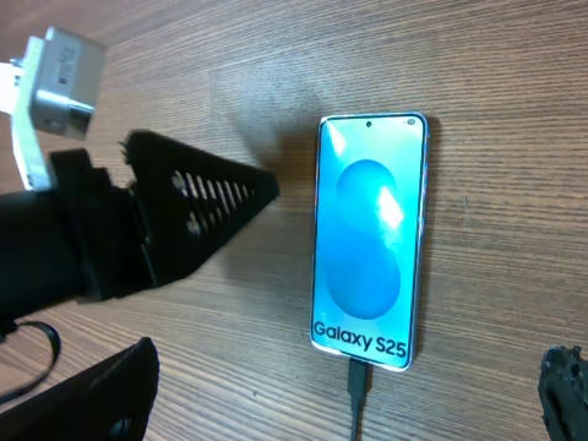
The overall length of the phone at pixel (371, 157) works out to 14.4 centimeters.
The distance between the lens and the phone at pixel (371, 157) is 22.9 centimeters.
